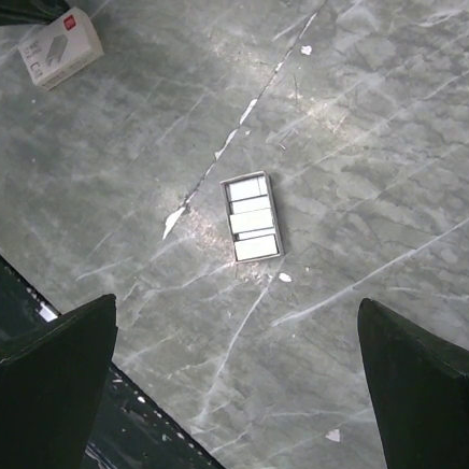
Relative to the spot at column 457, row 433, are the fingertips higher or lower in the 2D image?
higher
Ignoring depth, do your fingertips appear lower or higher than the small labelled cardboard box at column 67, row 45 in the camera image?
lower
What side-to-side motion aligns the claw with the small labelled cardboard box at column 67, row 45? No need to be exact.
left by 125 millimetres
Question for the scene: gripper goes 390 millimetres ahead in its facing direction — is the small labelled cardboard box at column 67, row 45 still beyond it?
no
